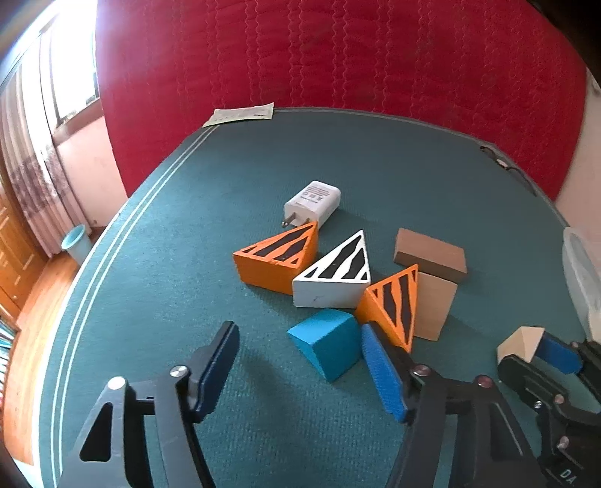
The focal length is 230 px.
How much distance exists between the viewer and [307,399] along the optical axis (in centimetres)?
10.6

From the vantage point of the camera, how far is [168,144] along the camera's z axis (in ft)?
1.714

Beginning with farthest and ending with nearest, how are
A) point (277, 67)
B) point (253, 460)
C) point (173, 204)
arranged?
point (277, 67) > point (173, 204) > point (253, 460)

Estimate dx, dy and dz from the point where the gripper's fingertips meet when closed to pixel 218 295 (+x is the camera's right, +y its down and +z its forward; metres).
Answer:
(-0.055, -0.014, 0.015)

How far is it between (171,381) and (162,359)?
0.221ft

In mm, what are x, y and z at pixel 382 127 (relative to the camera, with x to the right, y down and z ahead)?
(153, -260, 366)

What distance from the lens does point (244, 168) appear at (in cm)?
25.3

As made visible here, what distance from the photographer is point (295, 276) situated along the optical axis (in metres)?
0.128

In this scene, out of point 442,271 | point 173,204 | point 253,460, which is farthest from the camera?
point 173,204

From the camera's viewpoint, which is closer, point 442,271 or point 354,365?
point 354,365

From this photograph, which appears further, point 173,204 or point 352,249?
point 173,204

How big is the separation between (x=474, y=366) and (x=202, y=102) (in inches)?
27.12

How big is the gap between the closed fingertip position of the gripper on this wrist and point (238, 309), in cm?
4.2

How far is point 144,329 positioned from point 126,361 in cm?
2.7

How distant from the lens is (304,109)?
0.436 m

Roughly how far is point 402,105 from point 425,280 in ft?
1.733

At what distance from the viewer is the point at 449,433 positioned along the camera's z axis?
85mm

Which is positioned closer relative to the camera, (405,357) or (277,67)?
(405,357)

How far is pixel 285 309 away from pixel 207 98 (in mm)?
581

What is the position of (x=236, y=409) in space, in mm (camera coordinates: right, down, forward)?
(-35, 76, 101)

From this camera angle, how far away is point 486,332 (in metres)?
0.123

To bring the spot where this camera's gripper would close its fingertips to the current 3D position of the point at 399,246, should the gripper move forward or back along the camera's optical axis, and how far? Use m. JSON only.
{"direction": "forward", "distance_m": 0.026}

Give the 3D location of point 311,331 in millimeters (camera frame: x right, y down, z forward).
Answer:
(5, 34, 114)

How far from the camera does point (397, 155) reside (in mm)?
284

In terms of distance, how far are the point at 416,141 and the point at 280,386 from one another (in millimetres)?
418

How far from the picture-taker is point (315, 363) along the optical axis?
4.35 inches

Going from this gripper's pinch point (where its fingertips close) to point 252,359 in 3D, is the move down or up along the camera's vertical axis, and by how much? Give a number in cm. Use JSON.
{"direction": "down", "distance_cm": 1.8}
